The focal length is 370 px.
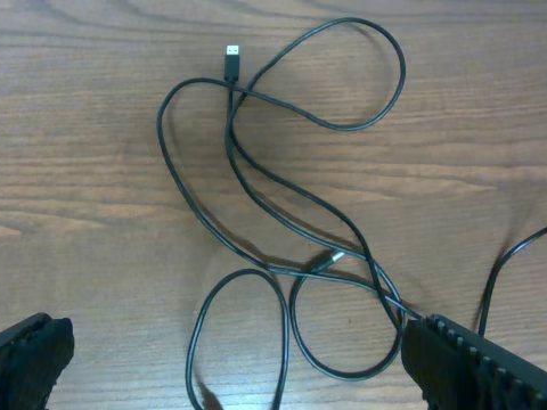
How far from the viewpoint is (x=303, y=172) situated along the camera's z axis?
0.358 m

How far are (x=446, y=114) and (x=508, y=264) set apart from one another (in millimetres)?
159

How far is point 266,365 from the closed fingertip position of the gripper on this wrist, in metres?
0.234

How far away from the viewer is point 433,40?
0.422m

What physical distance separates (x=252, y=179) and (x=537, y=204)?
0.280 metres

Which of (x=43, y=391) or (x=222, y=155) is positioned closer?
(x=43, y=391)

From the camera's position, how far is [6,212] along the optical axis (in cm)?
30.9

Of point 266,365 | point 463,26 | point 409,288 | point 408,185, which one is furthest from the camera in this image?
point 463,26

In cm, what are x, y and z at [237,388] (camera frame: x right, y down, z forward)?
(-3.0, 15.0, 29.9)

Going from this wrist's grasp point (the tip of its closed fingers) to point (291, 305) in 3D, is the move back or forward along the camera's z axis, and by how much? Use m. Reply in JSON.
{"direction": "forward", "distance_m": 0.227}

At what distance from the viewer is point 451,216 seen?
1.203 ft

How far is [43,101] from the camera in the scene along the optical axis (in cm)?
34.2

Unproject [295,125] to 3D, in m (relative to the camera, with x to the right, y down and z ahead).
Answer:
(0.021, -0.078, 0.371)

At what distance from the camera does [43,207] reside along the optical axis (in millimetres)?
315

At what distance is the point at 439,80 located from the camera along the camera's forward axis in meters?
0.408

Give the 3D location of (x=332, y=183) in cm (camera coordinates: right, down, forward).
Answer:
(5.5, -2.0, 35.9)

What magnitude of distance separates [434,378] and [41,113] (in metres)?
0.385

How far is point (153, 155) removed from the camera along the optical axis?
342mm

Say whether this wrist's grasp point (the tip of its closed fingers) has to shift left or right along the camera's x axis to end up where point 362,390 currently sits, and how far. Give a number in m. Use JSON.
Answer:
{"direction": "right", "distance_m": 0.083}

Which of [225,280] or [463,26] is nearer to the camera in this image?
[225,280]

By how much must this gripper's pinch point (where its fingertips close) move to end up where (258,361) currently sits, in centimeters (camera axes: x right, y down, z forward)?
(-0.4, 9.6, 21.2)

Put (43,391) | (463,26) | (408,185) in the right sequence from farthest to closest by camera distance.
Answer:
(463,26) → (408,185) → (43,391)

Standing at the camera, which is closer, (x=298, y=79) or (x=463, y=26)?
(x=298, y=79)

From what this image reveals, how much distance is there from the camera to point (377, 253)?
1.137ft

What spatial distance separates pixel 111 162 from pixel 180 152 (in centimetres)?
6.6

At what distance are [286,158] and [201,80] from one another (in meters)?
0.119

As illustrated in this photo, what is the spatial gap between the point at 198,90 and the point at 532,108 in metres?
0.352
